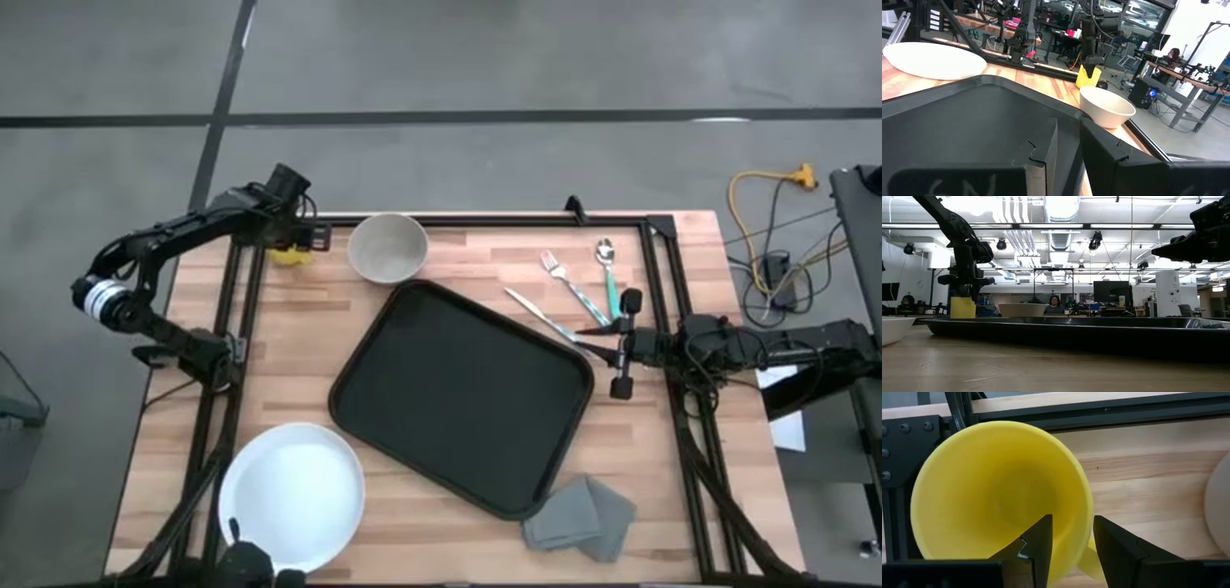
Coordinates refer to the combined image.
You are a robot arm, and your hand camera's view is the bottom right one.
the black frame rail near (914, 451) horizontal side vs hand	Left.
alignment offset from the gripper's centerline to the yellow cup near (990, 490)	Left: 0.064 m and up: 0.008 m.
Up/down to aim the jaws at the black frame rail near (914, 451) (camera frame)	Up.
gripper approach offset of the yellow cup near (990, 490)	0.038 m.
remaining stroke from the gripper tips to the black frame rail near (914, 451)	0.064 m.
